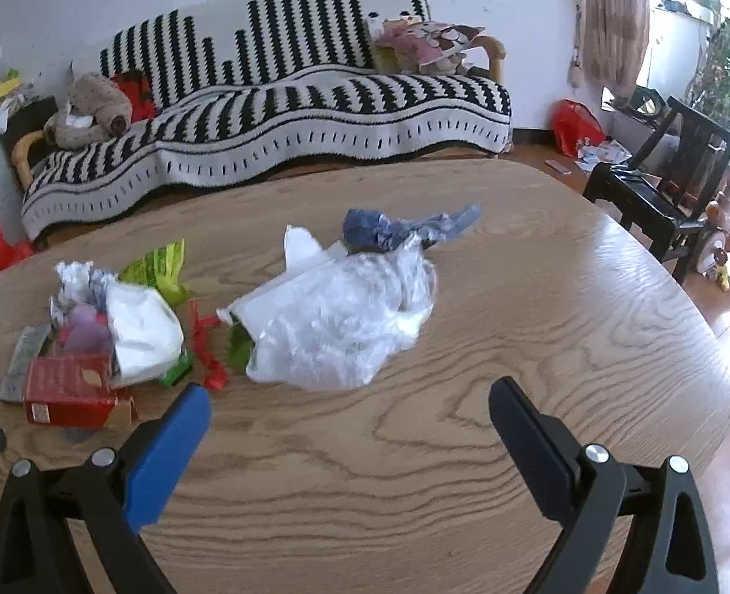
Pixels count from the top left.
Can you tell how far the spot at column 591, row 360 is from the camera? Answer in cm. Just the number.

22.5

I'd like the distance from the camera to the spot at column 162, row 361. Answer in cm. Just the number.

19.2

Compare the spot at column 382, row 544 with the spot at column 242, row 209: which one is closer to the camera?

spot at column 382, row 544

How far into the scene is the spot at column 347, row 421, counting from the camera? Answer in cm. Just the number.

20.8

